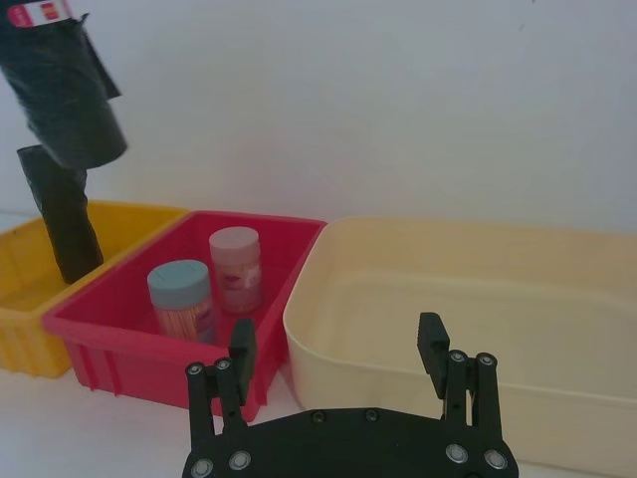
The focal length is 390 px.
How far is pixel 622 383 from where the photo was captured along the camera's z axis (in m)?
0.331

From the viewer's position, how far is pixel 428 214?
0.513m

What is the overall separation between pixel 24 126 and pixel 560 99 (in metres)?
0.741

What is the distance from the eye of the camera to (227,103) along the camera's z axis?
50.9cm

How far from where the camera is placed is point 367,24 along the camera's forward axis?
436mm

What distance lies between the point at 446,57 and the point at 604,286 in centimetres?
31.5

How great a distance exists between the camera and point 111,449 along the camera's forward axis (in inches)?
10.86

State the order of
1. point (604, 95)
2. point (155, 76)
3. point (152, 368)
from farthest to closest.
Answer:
point (155, 76), point (604, 95), point (152, 368)

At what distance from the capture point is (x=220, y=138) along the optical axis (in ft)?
1.744

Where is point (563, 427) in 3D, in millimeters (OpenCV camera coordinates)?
(145, 112, 230)

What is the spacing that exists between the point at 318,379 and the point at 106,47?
0.511 meters

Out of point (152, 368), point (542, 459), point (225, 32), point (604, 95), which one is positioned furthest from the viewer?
point (225, 32)

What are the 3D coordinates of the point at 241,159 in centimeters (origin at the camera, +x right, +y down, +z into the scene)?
(-10.6, -10.7, 53.8)

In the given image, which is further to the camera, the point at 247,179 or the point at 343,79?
the point at 247,179

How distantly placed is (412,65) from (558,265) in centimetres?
28.3

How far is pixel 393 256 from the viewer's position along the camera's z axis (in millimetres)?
477

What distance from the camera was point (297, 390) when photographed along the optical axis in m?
0.289

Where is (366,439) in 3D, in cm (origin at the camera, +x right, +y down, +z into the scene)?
(1.3, 5.4, 10.5)

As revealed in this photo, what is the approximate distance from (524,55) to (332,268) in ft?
1.023

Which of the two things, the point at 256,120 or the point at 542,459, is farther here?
the point at 256,120

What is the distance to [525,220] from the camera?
0.491m

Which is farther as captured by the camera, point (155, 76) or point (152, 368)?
point (155, 76)

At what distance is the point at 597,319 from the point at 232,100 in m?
0.493
